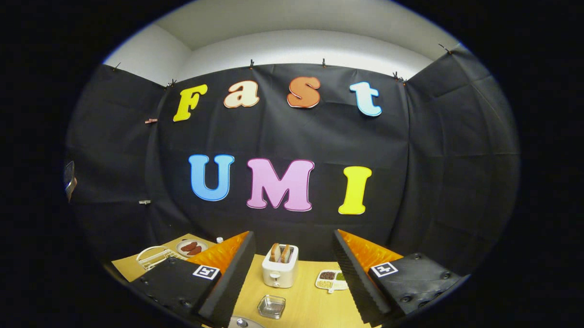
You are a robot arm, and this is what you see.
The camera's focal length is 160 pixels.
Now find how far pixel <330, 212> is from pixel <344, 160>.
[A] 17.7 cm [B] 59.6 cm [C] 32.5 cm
[C] 32.5 cm
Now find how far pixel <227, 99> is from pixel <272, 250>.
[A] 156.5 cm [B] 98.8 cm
[B] 98.8 cm
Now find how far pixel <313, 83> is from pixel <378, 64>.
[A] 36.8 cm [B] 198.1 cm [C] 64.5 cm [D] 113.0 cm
[C] 64.5 cm
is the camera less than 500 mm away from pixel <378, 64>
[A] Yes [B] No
[B] No
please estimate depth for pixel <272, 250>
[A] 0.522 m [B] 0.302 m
[A] 0.522 m
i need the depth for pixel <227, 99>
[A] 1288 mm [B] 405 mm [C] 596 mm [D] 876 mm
[D] 876 mm
